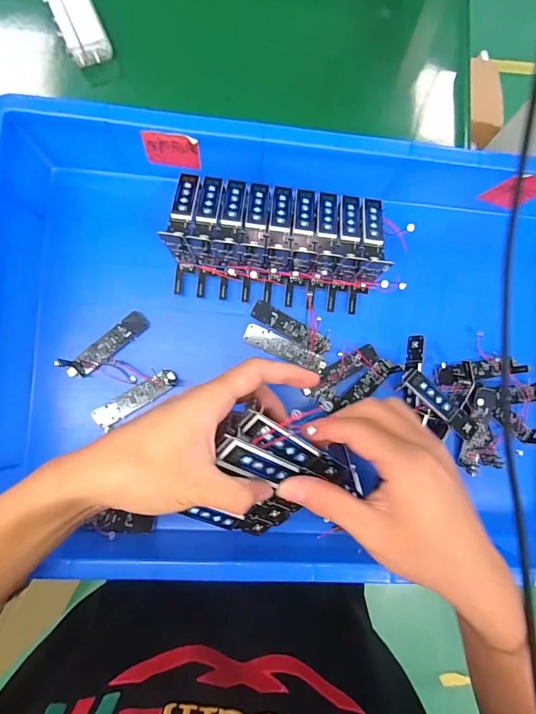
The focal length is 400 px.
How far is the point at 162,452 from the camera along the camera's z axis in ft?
0.726

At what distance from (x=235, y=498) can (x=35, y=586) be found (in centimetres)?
65.5

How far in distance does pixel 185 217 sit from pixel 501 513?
0.430 metres

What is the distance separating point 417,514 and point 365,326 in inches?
8.45

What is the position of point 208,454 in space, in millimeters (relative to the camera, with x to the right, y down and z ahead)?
(-34, 57, 229)

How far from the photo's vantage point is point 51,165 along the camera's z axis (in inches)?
15.40

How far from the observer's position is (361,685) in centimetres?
32.0

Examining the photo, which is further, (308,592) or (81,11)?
(81,11)

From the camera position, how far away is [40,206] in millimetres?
382

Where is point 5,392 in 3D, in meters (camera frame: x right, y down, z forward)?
(-0.213, 0.031, 0.337)

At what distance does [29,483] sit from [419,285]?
0.366 m

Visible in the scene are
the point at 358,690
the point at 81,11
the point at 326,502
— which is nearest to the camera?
the point at 326,502

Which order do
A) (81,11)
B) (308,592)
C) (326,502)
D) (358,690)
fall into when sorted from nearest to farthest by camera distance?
(326,502)
(358,690)
(308,592)
(81,11)

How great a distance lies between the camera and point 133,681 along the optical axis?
0.255 m

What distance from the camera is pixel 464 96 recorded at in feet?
1.507

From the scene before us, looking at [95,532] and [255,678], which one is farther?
[95,532]

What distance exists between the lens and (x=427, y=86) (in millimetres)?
477

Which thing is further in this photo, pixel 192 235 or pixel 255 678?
pixel 192 235

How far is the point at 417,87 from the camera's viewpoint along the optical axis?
0.480 m

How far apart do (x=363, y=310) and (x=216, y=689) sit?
0.324m

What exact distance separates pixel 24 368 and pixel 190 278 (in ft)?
0.542

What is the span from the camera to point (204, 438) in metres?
0.229

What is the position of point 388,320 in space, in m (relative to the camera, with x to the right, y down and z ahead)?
(0.121, -0.035, 0.392)
